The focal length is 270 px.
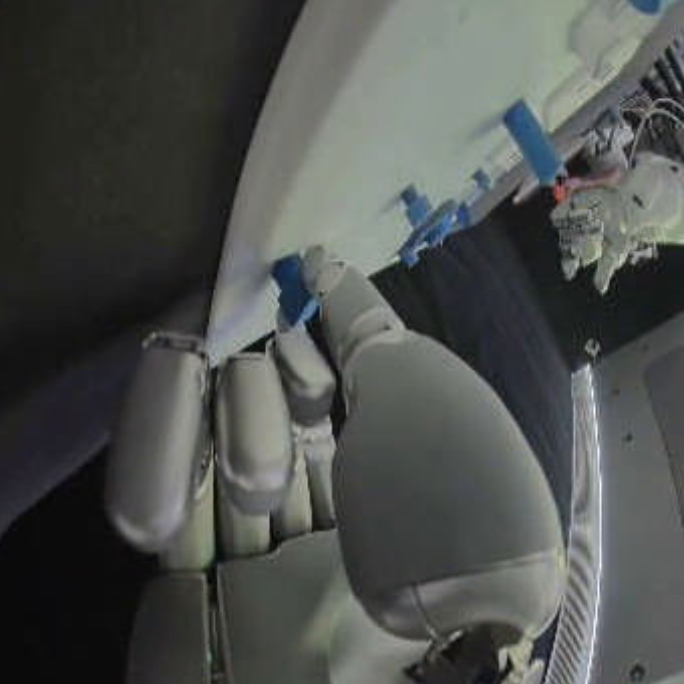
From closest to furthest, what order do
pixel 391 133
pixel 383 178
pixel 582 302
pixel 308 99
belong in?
pixel 308 99
pixel 391 133
pixel 383 178
pixel 582 302

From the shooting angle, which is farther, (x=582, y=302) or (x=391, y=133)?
(x=582, y=302)

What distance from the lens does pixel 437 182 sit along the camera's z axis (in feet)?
0.52

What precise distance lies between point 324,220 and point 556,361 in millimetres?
2584

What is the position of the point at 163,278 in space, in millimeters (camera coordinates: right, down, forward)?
(-62, -18, 83)

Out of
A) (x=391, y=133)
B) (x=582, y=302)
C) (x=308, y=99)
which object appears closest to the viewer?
(x=308, y=99)

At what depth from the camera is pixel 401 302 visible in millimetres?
863

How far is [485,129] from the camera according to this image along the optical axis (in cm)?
11.9

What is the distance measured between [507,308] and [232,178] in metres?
1.75

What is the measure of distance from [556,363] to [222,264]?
101.51 inches

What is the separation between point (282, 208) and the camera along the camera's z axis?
70mm

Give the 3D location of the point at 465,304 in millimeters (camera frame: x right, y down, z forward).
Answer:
(552, -141, 1141)

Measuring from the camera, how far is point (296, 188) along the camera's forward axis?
6.6 centimetres

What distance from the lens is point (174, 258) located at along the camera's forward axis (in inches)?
3.13

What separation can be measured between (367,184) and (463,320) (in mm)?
1109

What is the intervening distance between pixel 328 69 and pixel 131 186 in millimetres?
48

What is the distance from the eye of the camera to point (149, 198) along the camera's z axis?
56mm

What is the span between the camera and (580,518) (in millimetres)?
1157

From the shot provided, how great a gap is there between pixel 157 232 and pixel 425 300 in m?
0.96

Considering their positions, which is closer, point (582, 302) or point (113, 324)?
point (113, 324)

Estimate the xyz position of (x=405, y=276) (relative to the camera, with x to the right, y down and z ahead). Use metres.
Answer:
(0.221, -0.187, 0.935)

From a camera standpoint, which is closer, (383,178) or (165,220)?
(165,220)

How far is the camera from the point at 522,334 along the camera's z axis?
148.4 centimetres
